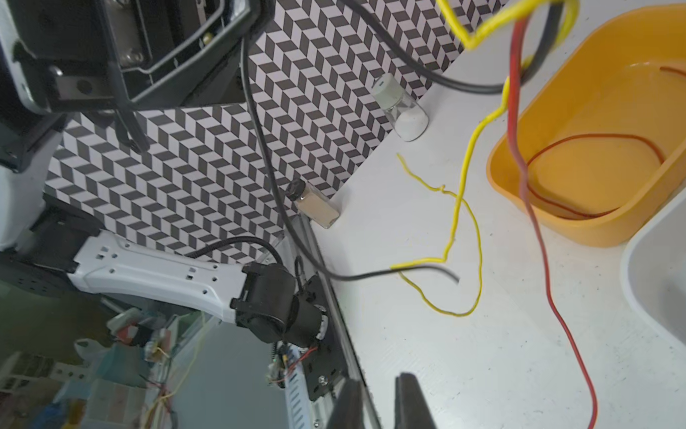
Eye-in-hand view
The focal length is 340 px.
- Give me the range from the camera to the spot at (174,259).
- 16.8 in.
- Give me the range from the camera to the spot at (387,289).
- 19.8 in.
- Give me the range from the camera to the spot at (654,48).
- 14.5 in.
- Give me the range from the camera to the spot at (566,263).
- 13.8 in.
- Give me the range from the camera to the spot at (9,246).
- 13.4 in.
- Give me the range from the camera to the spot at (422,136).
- 25.5 in.
